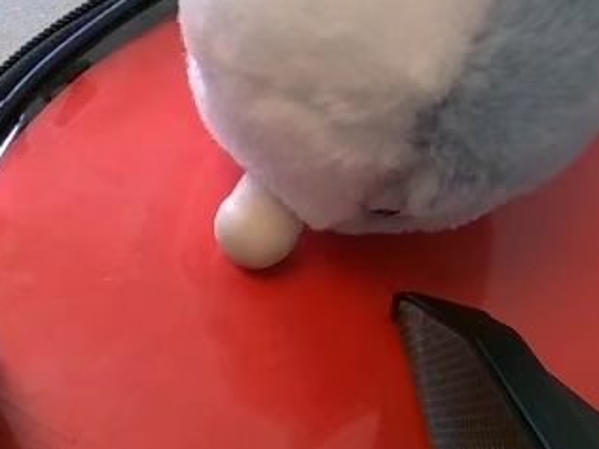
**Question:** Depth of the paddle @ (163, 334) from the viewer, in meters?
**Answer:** Approximately 0.134m

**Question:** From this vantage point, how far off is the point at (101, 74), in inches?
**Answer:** Approximately 6.3in

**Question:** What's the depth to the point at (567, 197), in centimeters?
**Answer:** Approximately 16.4cm

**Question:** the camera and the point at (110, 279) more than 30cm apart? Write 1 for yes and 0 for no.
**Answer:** 0

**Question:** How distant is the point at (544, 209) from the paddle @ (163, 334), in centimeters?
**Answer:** Approximately 8.2cm

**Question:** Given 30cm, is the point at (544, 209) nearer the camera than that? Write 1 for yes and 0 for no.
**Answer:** 1

